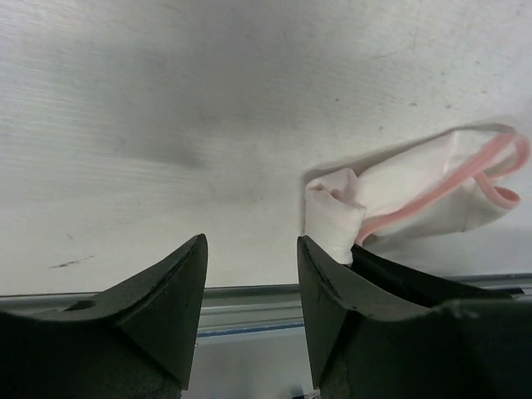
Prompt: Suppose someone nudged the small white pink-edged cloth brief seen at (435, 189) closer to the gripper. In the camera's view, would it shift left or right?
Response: Left

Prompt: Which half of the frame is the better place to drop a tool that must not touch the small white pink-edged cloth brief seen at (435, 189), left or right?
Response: Left

